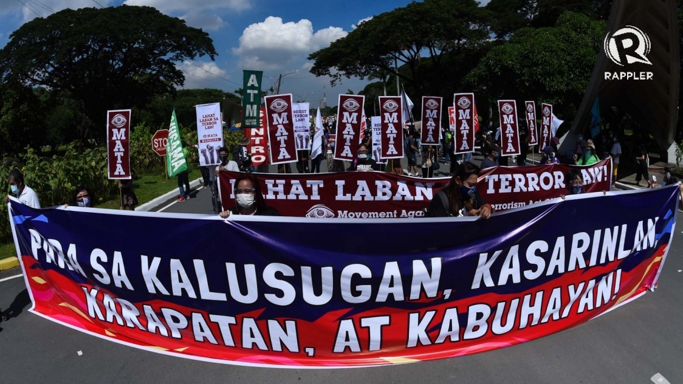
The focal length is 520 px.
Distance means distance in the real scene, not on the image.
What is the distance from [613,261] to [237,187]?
364 centimetres

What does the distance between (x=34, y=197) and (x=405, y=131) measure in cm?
2097

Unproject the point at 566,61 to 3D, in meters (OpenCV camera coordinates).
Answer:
(10.62, -6.17, 24.64)

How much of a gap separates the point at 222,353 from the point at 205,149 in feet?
27.1

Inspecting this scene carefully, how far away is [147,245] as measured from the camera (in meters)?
4.45

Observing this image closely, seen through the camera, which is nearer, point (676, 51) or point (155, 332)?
point (155, 332)

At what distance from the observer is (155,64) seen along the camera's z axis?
39.4 m

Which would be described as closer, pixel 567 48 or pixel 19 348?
pixel 19 348

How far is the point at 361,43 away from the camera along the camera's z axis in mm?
39312

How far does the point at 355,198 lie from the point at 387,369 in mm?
4897

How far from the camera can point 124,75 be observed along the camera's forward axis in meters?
38.5

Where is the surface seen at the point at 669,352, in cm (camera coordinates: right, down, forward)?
(283, 138, 450)

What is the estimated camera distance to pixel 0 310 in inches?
223

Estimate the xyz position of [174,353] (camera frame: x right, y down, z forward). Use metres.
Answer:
(-1.45, 1.40, 4.54)

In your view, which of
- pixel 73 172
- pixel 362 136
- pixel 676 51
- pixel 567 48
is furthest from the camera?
pixel 567 48

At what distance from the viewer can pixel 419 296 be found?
4.30 meters

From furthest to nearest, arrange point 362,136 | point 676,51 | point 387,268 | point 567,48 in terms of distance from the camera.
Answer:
point 567,48
point 362,136
point 676,51
point 387,268

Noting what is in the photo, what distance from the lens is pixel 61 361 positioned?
4703 millimetres

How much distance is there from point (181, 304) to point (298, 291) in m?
1.03

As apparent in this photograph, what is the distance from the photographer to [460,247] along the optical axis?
429 centimetres

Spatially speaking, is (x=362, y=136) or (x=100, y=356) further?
(x=362, y=136)

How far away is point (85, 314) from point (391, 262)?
118 inches

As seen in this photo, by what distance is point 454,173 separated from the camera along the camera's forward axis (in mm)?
5320
